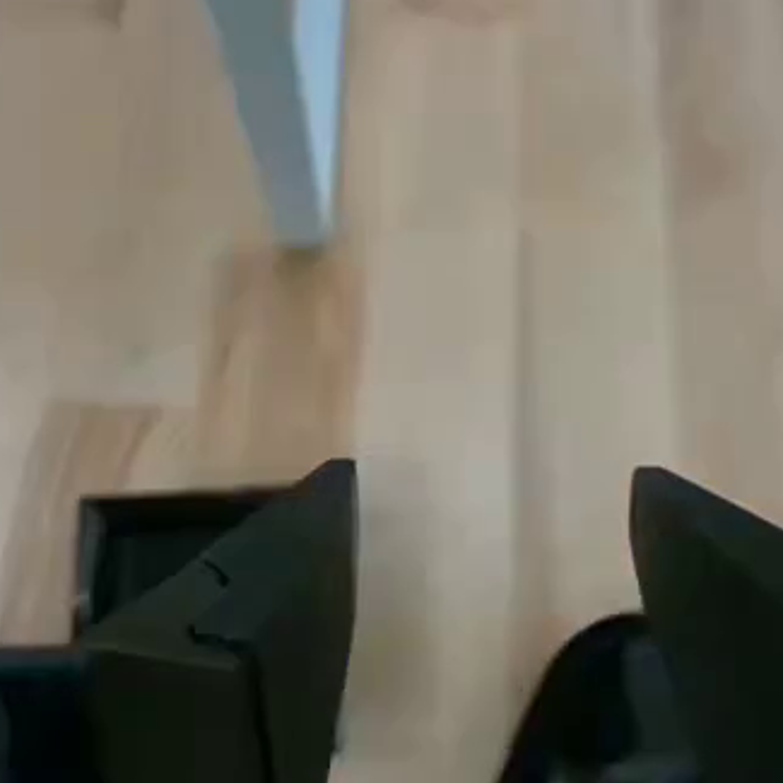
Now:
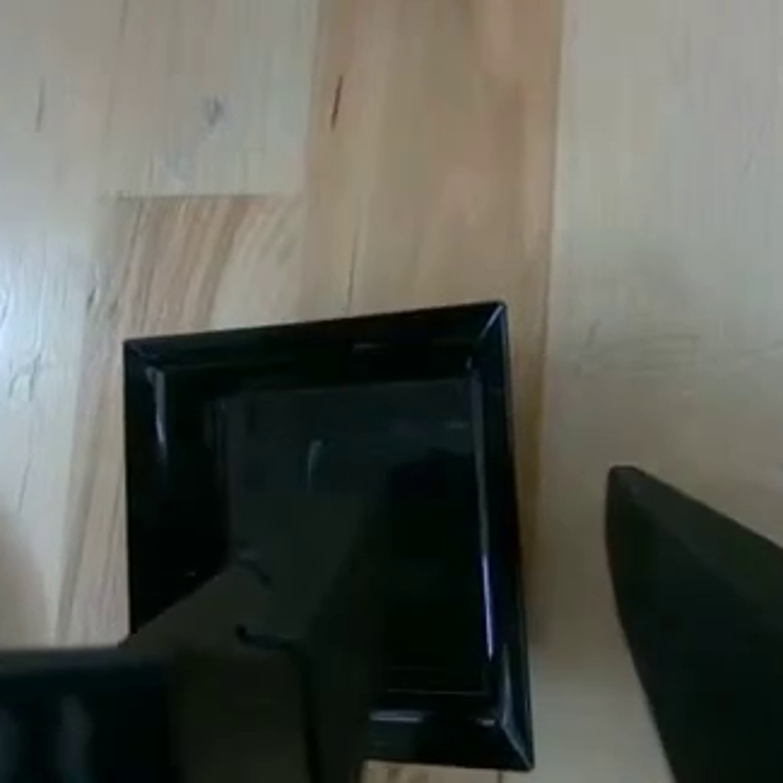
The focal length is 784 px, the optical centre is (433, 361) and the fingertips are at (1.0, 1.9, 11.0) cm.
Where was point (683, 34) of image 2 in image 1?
[428, 348]
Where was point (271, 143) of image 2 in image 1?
[176, 378]
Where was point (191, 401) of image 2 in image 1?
[114, 538]
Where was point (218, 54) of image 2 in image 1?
[143, 318]
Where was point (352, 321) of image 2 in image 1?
[235, 487]
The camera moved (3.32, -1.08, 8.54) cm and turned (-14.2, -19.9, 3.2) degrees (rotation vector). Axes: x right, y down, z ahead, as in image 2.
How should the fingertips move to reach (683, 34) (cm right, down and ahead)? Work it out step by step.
Match in image 1: (428, 348)
Lens distortion: small
Corrected for the turn = (428, 348) rotated by (14.2, 19.9, -3.2) degrees = (711, 132)
Shift in y = 132 − 34 = 98 px
Pixels from centre = 132 − 361 = -229 px
Depth = (focal length × move down − pixels from centre × move ahead) / shift = (784 × (-1.08) − (-229) × 8.54) / 98 = (-846.72 − (-1955.66)) / 98 = 1108.94 / 98 = 11.3 cm
Right of the camera = (x − centre x) × depth / focal length = (683 − 433) × 11.3 / 784 = 3.6 cm
Down from the camera = (y − centre y) × depth / focal length = (34 − 361) × 11.3 / 784 = -4.7 cm
Offset = (right, down, depth) − fingertips = (3.6, -4.7, 11.3) − (1.0, 1.9, 11.0) = (2.6, -6.6, 0.3) cm
Would the fingertips close on that exact spot? no
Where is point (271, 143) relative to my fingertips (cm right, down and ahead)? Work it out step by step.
Match in image 1: (176, 378)
Lens distortion: small
Corrected for the turn = (176, 378) rotated by (14.2, 19.9, -3.2) degrees = (451, 189)
Shift in x = 451 − 271 = 180 px
Pixels from centre = 451 − 433 = 18 px
Depth = (focal length × move right − pixels from centre × move ahead) / shift = (784 × 3.32 − 18 × 8.54) / 180 = (2602.88 − 153.72) / 180 = 2449.16 / 180 = 13.6 cm
Right of the camera = (x − centre x) × depth / focal length = (271 − 433) × 13.6 / 784 = -2.8 cm
Down from the camera = (y − centre y) × depth / focal length = (143 − 361) × 13.6 / 784 = -3.8 cm
Offset = (right, down, depth) − fingertips = (-2.8, -3.8, 13.6) − (1.0, 1.9, 11.0) = (-3.8, -5.7, 2.6) cm
Would the fingertips close on that exact spot? no
